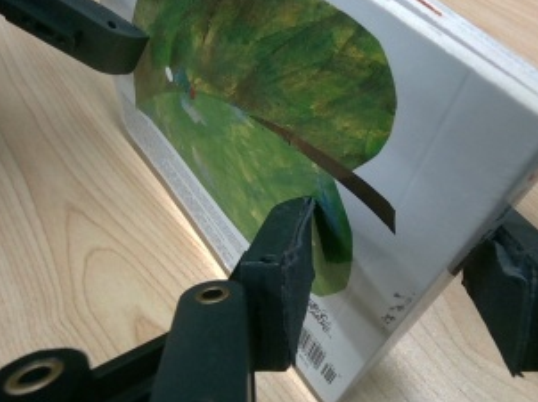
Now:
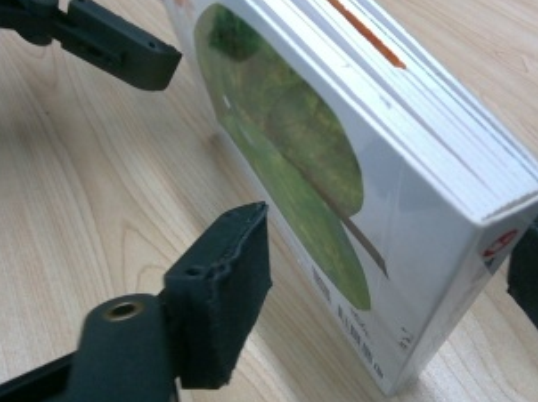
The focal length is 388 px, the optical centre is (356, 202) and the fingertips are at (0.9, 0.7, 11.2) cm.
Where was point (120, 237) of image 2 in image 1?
[63, 220]
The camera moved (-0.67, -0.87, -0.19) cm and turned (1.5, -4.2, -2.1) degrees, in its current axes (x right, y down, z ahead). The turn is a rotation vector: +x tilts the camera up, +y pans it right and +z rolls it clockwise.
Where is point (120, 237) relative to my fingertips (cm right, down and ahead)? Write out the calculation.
Match in image 1: (63, 220)
Lens distortion: small
With the camera's turn undone = (63, 220) rotated by (-1.5, 4.2, 2.1) degrees = (104, 219)
Shift in y = 219 − 237 = -18 px
Pixels from centre = 219 − 202 = 17 px
Depth = (focal length × move down − pixels from centre × move ahead) ÷ shift = (388 × (-0.87) − 17 × (-0.19)) ÷ (-18) = (-337.56 − (-3.23)) ÷ (-18) = -334.33 ÷ (-18) = 18.6 cm
Right of the camera = (x − centre x) × depth ÷ focal length = (120 − 356) × 18.6 ÷ 388 = -11.3 cm
Down from the camera = (y − centre y) × depth ÷ focal length = (237 − 202) × 18.6 ÷ 388 = 1.7 cm
From the fingertips = (right, down, depth) − fingertips = (-11.3, 1.7, 18.6) − (0.9, 0.7, 11.2) = (-12.2, 1.0, 7.4) cm
Is that point where the fingertips would close? no
